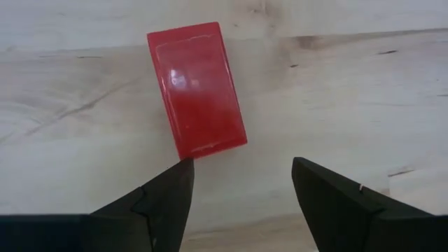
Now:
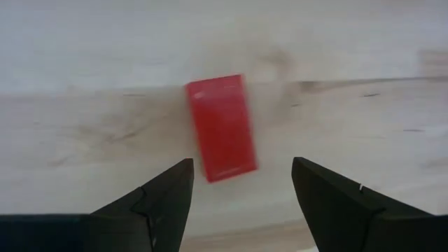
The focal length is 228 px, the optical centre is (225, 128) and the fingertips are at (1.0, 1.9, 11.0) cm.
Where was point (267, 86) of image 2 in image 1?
[255, 43]
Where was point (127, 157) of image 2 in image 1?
[86, 134]
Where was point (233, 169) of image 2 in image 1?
[216, 143]
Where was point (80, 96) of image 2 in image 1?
[22, 59]
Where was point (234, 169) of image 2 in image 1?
[217, 143]
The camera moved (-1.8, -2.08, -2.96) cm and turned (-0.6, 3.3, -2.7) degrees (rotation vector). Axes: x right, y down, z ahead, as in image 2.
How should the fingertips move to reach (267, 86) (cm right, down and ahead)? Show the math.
In image 1: (255, 43)
Lens distortion: small
Without the rotation = (255, 43) rotated by (0.6, -3.3, 2.7) degrees = (246, 42)
Shift in y = 42 - 86 = -44 px
Pixels from centre = 42 - 128 = -86 px
Depth = (focal length × move down - pixels from centre × move ahead) / shift = (228 × (-2.08) - (-86) × (-2.96)) / (-44) = (-474.24 - 254.56) / (-44) = -728.8 / (-44) = 16.6 cm
Right of the camera = (x - centre x) × depth / focal length = (267 - 225) × 16.6 / 228 = 3.1 cm
Down from the camera = (y - centre y) × depth / focal length = (86 - 128) × 16.6 / 228 = -3.1 cm
From the fingertips = (right, down, depth) - fingertips = (3.1, -3.1, 16.6) - (1.0, 1.9, 11.0) = (2.1, -5.0, 5.6) cm
Would closing now pinch that exact spot? no
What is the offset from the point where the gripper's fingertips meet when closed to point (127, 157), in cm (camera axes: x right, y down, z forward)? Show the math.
In image 1: (86, 134)
Lens distortion: small
Without the rotation = (86, 134) rotated by (0.6, -3.3, 2.7) degrees = (67, 125)
Shift in x = 67 - 127 = -60 px
Pixels from centre = 67 - 225 = -158 px
Depth = (focal length × move right - pixels from centre × move ahead) / shift = (228 × (-1.8) - (-158) × (-2.96)) / (-60) = (-410.4 - 467.68) / (-60) = -878.08 / (-60) = 14.6 cm
Right of the camera = (x - centre x) × depth / focal length = (127 - 225) × 14.6 / 228 = -6.3 cm
Down from the camera = (y - centre y) × depth / focal length = (157 - 128) × 14.6 / 228 = 1.9 cm
From the fingertips = (right, down, depth) - fingertips = (-6.3, 1.9, 14.6) - (1.0, 1.9, 11.0) = (-7.3, 0.0, 3.6) cm
Would closing now pinch that exact spot? no
